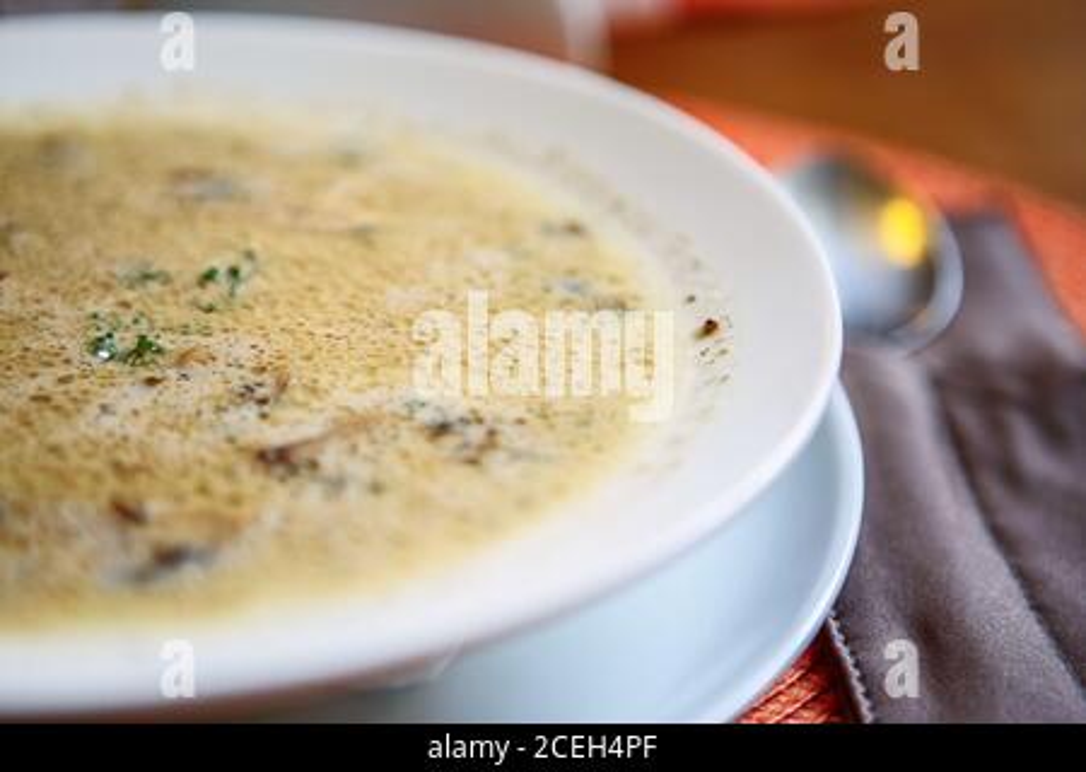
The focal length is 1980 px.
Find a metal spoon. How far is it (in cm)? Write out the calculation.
Location: (879, 252)
Endpoints: (814, 158), (937, 334)
Size in the image = sqrt((937 - 814)^2 + (334 - 158)^2) = 215 px
True size: about 6.2 cm
Distance from the camera = focal length * true size / size in the image = 1980 * 6.2 / 215 = 57.1 cm
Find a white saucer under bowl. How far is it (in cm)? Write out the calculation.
Location: (669, 616)
Endpoints: (273, 717), (857, 524)
Size in the image = sqrt((857 - 273)^2 + (717 - 524)^2) = 615 px
True size: about 12.4 cm
Distance from the camera = focal length * true size / size in the image = 1980 * 12.4 / 615 = 39.9 cm
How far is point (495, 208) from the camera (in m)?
0.518
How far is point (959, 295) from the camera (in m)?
0.543
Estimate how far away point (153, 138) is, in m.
0.554
